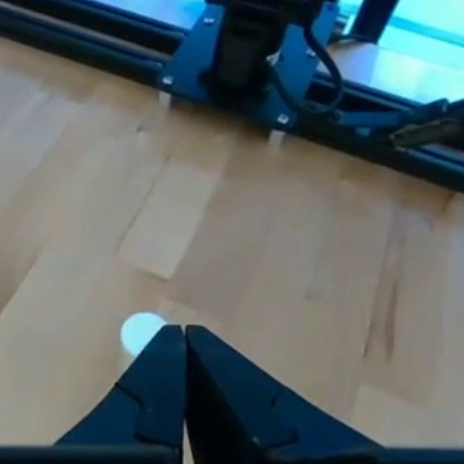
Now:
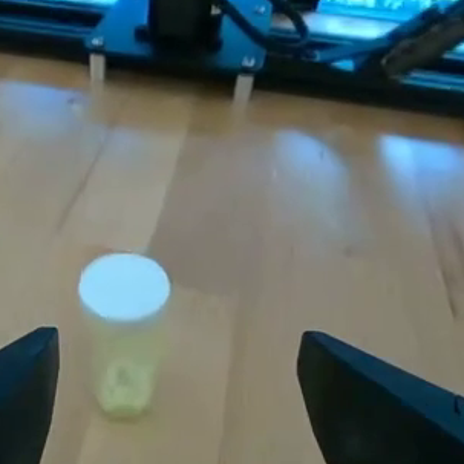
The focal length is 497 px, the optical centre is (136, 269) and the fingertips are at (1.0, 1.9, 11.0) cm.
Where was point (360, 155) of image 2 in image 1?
[353, 212]
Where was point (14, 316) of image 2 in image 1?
[79, 316]
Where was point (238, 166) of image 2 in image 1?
[257, 210]
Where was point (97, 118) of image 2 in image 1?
[157, 149]
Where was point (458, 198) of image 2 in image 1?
[412, 261]
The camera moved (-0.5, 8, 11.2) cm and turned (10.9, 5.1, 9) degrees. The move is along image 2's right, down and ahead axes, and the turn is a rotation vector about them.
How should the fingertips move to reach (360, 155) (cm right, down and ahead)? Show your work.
Match in image 1: (353, 212)
Lens distortion: small
With the camera's turn undone = (353, 212) rotated by (-10.9, -5.1, -9) degrees = (297, 278)
Disparity in y = 278 − 155 = 123 px
Pixels from centre = 278 − 269 = 9 px
Depth = (focal length × move down − pixels from centre × move ahead) / disparity = (497 × 8 − 9 × 11.2) / 123 = (3976 − 100.8) / 123 = 3875.2 / 123 = 31.5 cm
Right of the camera = (x − centre x) × depth / focal length = (360 − 136) × 31.5 / 497 = 14.2 cm
Down from the camera = (y − centre y) × depth / focal length = (155 − 269) × 31.5 / 497 = -7.2 cm
From the fingertips = (right, down, depth) − fingertips = (14.2, -7.2, 31.5) − (1.0, 1.9, 11.0) = (13.2, -9.1, 20.5) cm
Between the fingers? no
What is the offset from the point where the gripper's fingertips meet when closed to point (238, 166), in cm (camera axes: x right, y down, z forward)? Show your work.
Match in image 1: (257, 210)
Lens distortion: small
With the camera's turn undone = (257, 210) rotated by (-10.9, -5.1, -9) degrees = (207, 290)
Disparity in y = 290 − 166 = 124 px
Pixels from centre = 290 − 269 = 21 px
Depth = (focal length × move down − pixels from centre × move ahead) / disparity = (497 × 8 − 21 × 11.2) / 124 = (3976 − 235.2) / 124 = 3740.8 / 124 = 30.2 cm
Right of the camera = (x − centre x) × depth / focal length = (238 − 136) × 30.2 / 497 = 6.2 cm
Down from the camera = (y − centre y) × depth / focal length = (166 − 269) × 30.2 / 497 = -6.3 cm
From the fingertips = (right, down, depth) − fingertips = (6.2, -6.3, 30.2) − (1.0, 1.9, 11.0) = (5.2, -8.2, 19.2) cm
Between the fingers? no
